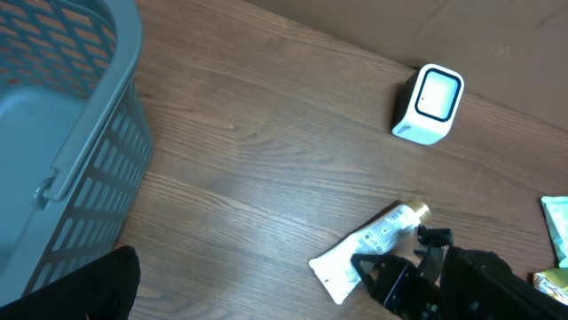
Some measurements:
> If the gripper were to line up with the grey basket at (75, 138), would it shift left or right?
left
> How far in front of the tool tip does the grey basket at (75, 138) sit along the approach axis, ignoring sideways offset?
approx. 11.0 cm
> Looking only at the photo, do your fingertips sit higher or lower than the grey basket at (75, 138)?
lower
